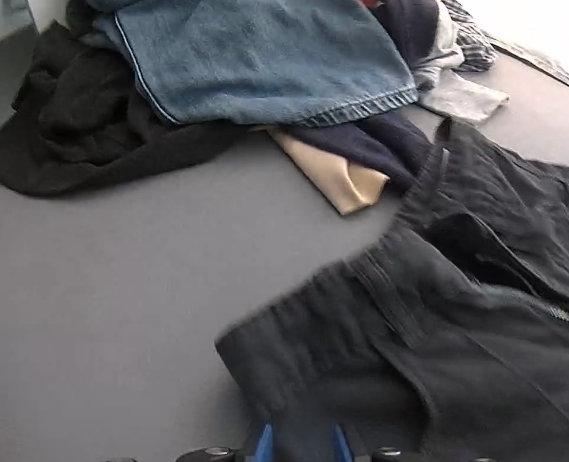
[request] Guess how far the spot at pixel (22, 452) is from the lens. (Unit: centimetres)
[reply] 19
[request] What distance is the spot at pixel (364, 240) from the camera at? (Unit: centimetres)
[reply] 29
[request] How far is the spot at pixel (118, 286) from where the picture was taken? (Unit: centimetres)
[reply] 27
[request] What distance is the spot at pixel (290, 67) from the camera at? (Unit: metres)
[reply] 0.37
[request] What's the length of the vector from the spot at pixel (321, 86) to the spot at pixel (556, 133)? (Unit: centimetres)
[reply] 25
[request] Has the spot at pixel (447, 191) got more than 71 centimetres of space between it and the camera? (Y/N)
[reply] N.
